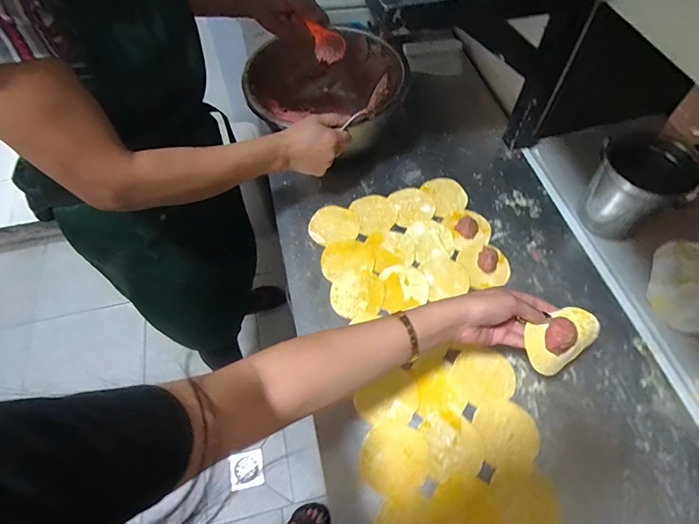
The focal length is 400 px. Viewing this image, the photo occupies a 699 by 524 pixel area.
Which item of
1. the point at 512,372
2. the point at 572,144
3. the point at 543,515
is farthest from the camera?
the point at 572,144

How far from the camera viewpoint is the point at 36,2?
0.39m

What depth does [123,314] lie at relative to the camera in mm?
1581

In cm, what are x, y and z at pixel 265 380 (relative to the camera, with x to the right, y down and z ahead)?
(-7.2, 10.2, 34.9)

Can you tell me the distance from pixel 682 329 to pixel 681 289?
0.186 ft

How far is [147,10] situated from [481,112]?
2.127 feet

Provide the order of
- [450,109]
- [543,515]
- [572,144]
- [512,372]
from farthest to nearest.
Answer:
1. [450,109]
2. [572,144]
3. [512,372]
4. [543,515]

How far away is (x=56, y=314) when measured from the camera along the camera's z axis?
1.57m

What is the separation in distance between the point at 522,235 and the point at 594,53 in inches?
12.90

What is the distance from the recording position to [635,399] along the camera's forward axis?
1.741 ft

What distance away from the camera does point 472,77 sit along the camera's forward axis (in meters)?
0.89

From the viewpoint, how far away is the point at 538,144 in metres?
0.77

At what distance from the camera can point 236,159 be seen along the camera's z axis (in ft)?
1.82

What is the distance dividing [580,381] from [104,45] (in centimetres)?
72.4

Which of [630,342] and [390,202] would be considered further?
[390,202]

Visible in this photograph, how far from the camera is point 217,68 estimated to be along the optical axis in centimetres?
111.0

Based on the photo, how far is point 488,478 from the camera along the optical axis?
1.605 ft

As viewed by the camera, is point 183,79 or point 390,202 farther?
point 390,202

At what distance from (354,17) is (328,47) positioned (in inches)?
17.70

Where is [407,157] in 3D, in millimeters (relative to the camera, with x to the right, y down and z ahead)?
(111, -199, 758)

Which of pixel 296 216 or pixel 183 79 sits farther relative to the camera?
pixel 296 216

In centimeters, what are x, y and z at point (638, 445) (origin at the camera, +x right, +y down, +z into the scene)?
(36.5, 23.2, 50.3)

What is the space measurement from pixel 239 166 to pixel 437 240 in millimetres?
332
